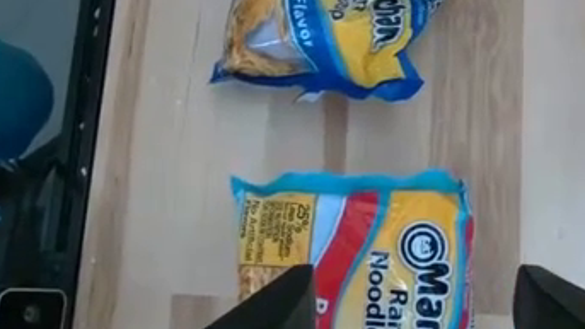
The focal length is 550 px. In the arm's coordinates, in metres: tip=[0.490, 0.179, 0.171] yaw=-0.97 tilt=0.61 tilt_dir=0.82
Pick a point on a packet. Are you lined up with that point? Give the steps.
Packet: at (377, 227)
Going straight down, the gripper lands at: (435, 311)
Gap right in the image ≈ -0.024 m
Gap up in the image ≈ 0.037 m
Image right, in the arm's axes = (cos(yaw), sin(yaw)) = (cos(-0.97), sin(-0.97)) = (0.565, -0.825)
Image up, in the arm's axes = (-sin(yaw), cos(yaw)) = (0.825, 0.565)
Move = gap right * image right + gap up * image up = -0.024 * (0.565, -0.825) + 0.037 * (0.825, 0.565) = (0.017, 0.041) m
New position = tip + move = (0.490, 0.179) + (0.017, 0.041) = (0.507, 0.220) m
Length of the move = sqrt(0.017^2 + 0.041^2) = 0.044 m
Lined up (within 0.02 m)? 0.044 >= 0.02, so no
